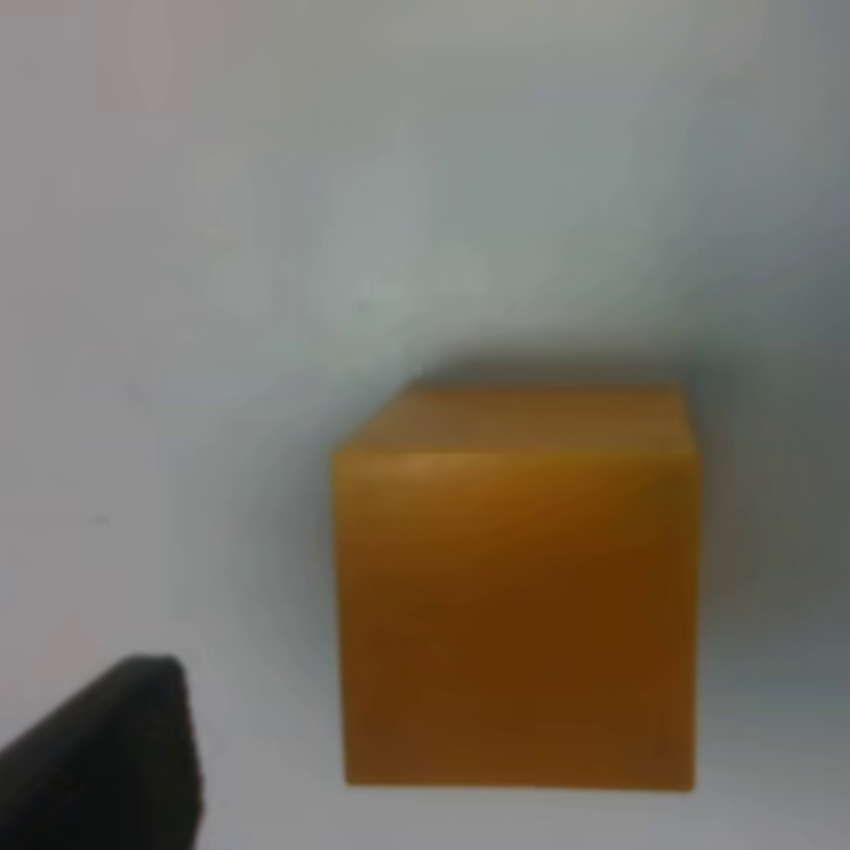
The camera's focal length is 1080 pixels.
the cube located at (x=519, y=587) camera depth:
12 centimeters
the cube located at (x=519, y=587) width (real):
4 centimeters
